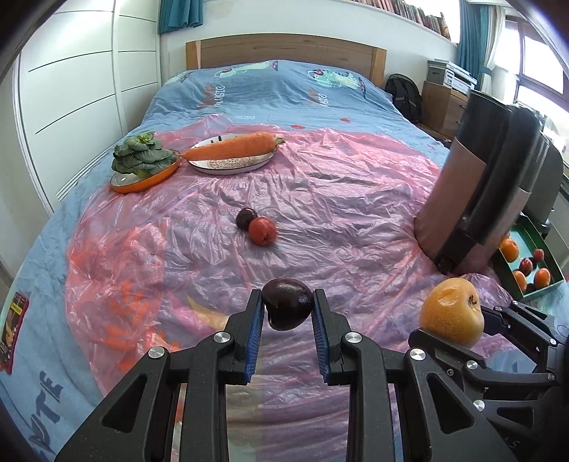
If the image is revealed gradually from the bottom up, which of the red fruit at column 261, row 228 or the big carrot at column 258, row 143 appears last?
the big carrot
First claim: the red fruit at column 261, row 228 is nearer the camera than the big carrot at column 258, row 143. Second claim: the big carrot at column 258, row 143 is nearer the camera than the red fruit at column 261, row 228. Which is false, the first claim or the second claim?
the second claim
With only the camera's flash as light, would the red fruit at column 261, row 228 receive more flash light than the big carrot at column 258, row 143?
yes
